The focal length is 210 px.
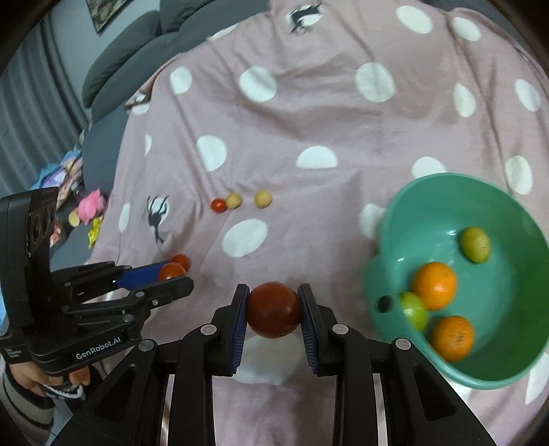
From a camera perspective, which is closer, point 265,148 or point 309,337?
point 309,337

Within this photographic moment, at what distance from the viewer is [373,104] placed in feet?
0.902

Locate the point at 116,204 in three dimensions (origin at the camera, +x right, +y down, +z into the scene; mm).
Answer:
(-411, -81, 439)

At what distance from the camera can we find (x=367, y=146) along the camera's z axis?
32.1 cm

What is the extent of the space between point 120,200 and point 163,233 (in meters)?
0.268

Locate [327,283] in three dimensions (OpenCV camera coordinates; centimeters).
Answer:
(5.5, 4.9, 21.0)

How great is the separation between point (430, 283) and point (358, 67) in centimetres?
32.8

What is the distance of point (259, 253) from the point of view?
273 millimetres

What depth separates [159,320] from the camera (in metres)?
0.208

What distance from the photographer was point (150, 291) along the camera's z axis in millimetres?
130

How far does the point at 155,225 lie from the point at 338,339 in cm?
33.5

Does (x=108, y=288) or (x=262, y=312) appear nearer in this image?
(x=262, y=312)

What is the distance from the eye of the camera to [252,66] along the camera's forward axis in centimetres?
28.4

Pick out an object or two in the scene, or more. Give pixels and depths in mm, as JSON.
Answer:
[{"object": "green bowl", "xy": [429, 192], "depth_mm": 174}]

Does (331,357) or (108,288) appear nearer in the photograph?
(331,357)

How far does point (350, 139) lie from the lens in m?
0.325

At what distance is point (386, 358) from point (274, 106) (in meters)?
0.375

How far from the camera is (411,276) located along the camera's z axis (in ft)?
0.602
